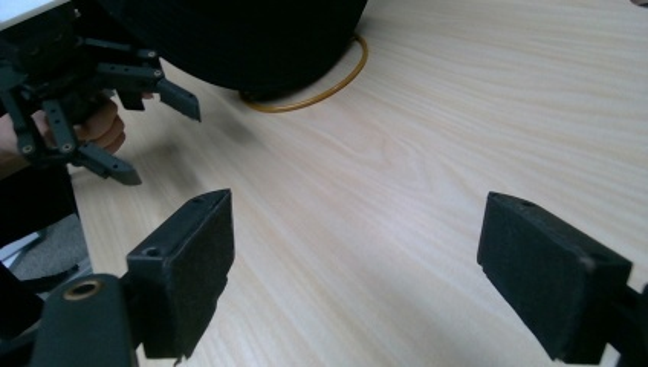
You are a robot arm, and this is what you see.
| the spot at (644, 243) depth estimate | 170 mm. |
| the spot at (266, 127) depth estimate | 340 mm. |
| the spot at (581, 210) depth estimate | 190 mm. |
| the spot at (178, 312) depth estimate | 66 mm. |
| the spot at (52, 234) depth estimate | 1456 mm. |
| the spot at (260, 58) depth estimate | 324 mm. |
